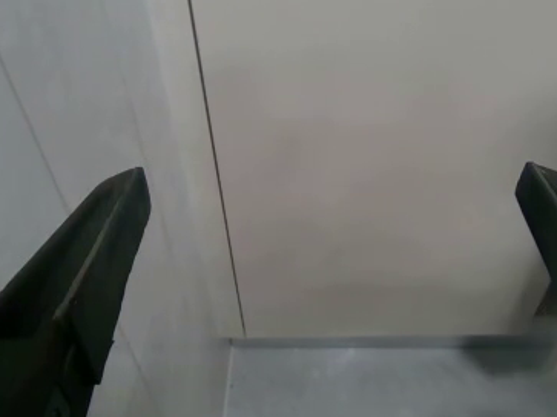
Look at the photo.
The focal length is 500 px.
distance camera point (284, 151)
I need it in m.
roughly 0.496 metres
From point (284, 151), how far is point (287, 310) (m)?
roughly 0.272 metres
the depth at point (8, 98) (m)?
roughly 0.201 metres
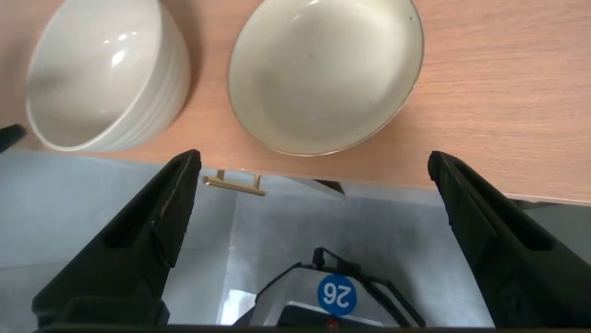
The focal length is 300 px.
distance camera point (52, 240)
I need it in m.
roughly 0.571 metres
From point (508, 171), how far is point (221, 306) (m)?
roughly 1.100 metres
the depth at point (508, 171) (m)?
roughly 0.194 metres
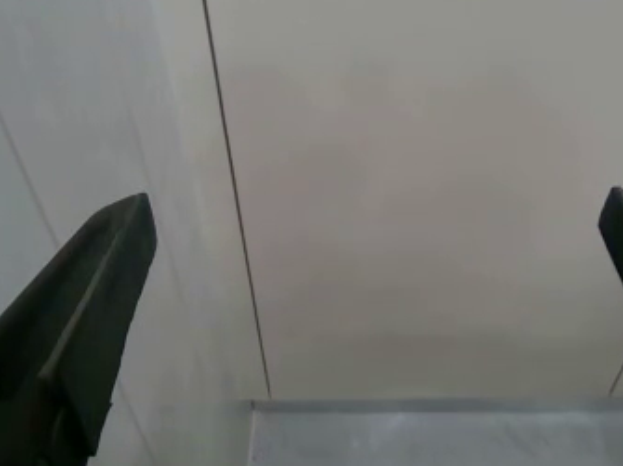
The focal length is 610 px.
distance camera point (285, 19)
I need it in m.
roughly 0.410 metres
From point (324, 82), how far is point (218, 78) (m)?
roughly 0.077 metres
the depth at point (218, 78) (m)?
roughly 0.444 metres
